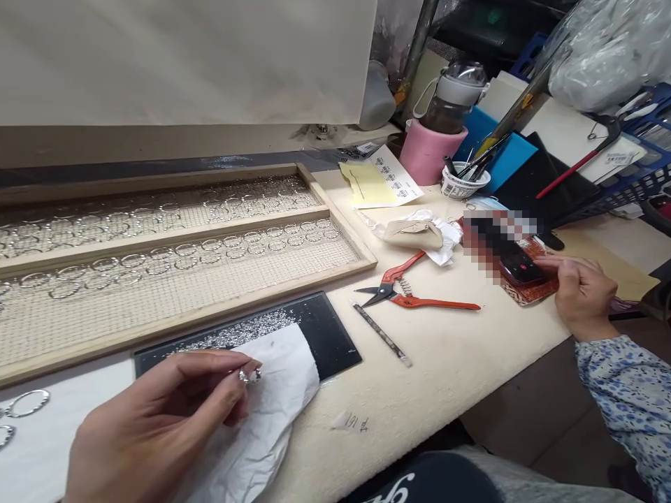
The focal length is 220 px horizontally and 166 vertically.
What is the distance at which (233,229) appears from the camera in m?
0.317

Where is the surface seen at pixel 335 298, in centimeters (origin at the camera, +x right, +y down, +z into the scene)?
(0.3, 7.7, 27.5)

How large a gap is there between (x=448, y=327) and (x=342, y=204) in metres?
0.291

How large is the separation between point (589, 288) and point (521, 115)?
0.347m

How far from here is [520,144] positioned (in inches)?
12.18

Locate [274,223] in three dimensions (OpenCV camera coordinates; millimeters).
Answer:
(-79, -50, 326)

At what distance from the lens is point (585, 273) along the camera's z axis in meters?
0.214

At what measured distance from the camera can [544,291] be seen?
26.9 centimetres

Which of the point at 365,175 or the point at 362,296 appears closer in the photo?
the point at 362,296

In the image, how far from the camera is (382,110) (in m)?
0.487

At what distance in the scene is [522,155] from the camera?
31.2 cm

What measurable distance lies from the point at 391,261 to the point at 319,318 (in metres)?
0.134

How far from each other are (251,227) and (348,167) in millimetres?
252

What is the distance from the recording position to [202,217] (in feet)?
1.132

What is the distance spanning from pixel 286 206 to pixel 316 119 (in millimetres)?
158

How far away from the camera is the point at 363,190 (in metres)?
0.403

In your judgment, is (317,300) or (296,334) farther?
(317,300)

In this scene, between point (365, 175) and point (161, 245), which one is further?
point (365, 175)

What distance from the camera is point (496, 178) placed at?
1.206ft

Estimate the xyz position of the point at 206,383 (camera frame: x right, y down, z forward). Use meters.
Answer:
(-0.096, 0.135, 0.198)

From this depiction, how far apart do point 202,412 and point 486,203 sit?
1.662ft
